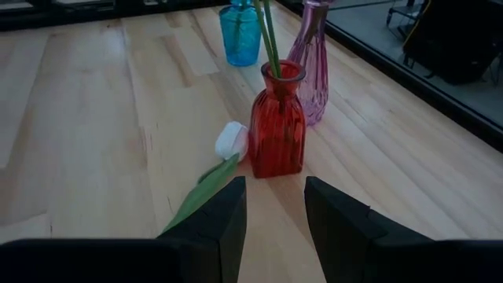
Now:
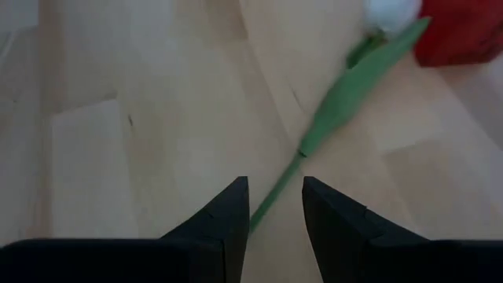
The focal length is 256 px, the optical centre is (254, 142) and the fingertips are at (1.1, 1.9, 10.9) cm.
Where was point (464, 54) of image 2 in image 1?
[277, 169]
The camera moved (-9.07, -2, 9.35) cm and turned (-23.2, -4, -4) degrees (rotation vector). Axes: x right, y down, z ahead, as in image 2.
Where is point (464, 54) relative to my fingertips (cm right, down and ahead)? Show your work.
In image 1: (277, 169)
Lens distortion: small
Without the rotation = (277, 169) rotated by (23.2, 4, 4) degrees = (298, 65)
Disparity in x = 298 - 464 = -166 px
Pixels from centre = 298 - 254 = 44 px
Depth = (focal length * move right - pixels from centre * move ahead) / disparity = (256 * (-9.07) - 44 * 9.35) / (-166) = (-2321.92 - 411.4) / (-166) = -2733.32 / (-166) = 16.5 cm
Right of the camera: about 13.8 cm
Down from the camera: about -5.7 cm
From the fingertips = (right, down, depth) - fingertips = (13.8, -5.7, 16.5) - (1.1, 1.9, 10.9) = (12.7, -7.6, 5.6) cm
Is that point where the fingertips would close? no
